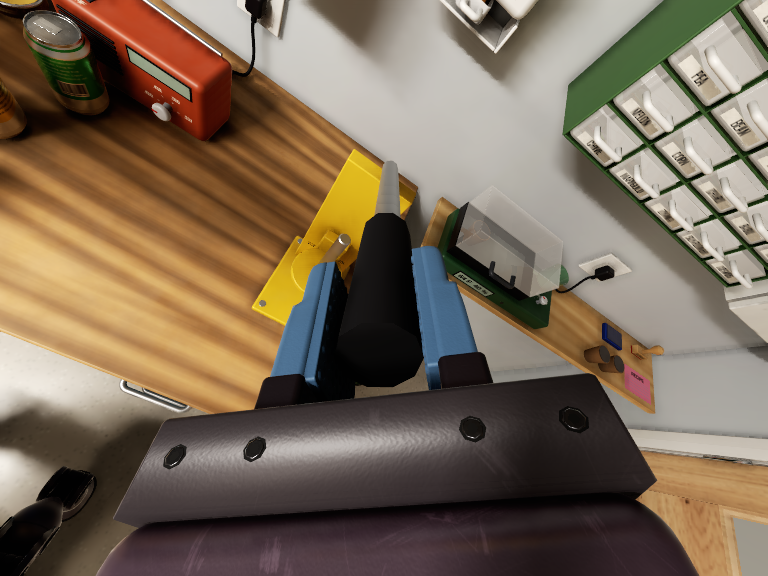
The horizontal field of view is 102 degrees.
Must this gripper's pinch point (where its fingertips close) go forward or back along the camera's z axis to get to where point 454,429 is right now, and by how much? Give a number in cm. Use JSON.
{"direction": "back", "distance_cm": 7.3}

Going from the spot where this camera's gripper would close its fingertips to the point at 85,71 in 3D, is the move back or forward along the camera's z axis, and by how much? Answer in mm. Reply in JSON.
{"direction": "forward", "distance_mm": 313}

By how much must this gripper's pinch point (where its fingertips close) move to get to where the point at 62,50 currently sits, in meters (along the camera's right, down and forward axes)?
(-0.420, -0.312, 0.280)

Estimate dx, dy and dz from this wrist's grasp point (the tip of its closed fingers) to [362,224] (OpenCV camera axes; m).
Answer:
(-0.030, -0.090, 0.308)

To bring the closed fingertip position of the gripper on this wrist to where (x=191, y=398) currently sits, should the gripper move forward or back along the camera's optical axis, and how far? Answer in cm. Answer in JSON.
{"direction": "forward", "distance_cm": 32.7}

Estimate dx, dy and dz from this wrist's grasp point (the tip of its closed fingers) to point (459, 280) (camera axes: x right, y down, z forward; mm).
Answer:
(179, -19, 613)

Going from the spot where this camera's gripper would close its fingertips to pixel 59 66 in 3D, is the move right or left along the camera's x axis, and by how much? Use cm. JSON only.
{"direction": "left", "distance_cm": 43.7}

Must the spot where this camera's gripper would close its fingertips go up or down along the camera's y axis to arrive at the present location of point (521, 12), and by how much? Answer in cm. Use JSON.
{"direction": "up", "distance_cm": 35.9}

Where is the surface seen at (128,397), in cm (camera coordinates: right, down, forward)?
(-90.5, 38.8, 111.3)

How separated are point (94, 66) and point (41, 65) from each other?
2.25 inches

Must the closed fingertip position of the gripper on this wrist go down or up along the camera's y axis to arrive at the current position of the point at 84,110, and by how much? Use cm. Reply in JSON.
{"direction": "up", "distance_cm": 27.8}

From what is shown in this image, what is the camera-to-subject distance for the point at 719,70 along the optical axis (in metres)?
0.322

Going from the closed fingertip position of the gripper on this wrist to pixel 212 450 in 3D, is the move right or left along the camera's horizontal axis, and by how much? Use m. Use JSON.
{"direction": "left", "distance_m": 0.035}

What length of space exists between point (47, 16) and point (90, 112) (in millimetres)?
118

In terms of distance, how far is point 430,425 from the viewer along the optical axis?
0.060m

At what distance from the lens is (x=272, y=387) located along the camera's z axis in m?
0.080

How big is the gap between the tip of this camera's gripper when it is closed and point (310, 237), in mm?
411

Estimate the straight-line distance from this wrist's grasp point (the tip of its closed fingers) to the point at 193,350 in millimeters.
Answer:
460

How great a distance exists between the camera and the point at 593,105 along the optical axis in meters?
0.421
